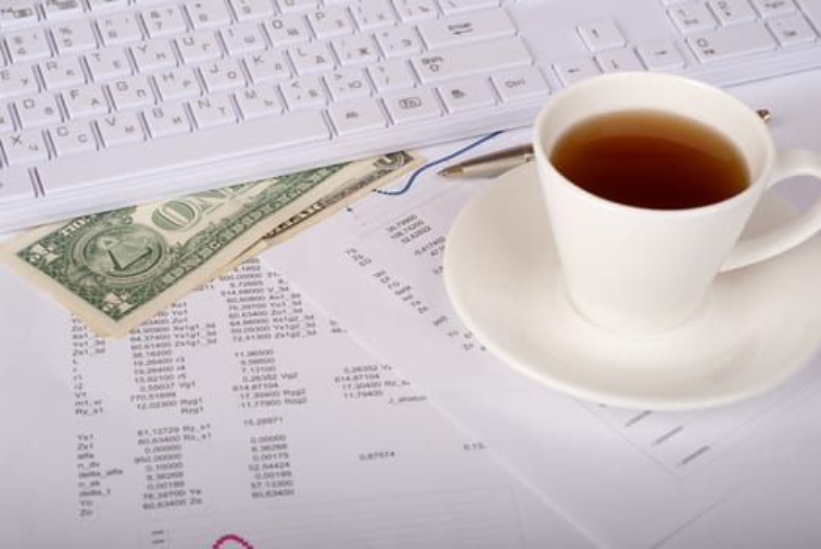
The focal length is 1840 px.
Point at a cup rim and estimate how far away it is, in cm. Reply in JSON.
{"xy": [658, 80], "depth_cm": 62.8}
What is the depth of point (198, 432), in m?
0.618
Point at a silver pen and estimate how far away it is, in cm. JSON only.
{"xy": [509, 159], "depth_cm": 70.3}
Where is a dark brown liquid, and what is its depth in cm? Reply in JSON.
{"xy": [651, 160], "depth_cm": 62.4}
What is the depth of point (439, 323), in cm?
65.2
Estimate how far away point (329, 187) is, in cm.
70.2
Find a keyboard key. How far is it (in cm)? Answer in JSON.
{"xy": [184, 151], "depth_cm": 69.0}
